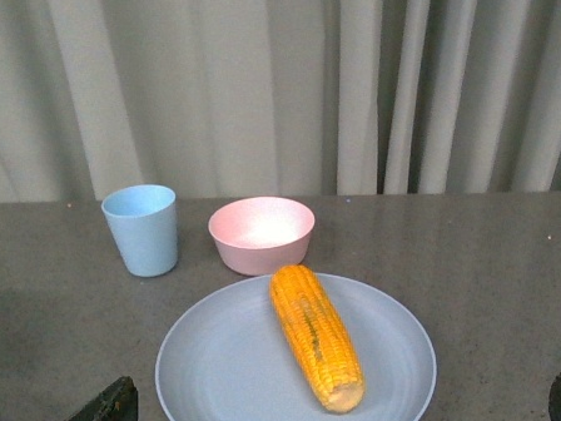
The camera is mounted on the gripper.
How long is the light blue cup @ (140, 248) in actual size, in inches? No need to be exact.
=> Looks like 4 inches.
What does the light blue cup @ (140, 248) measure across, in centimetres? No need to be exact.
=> Approximately 6 centimetres.
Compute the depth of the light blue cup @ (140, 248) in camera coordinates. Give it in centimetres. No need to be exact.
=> I'd estimate 52 centimetres.
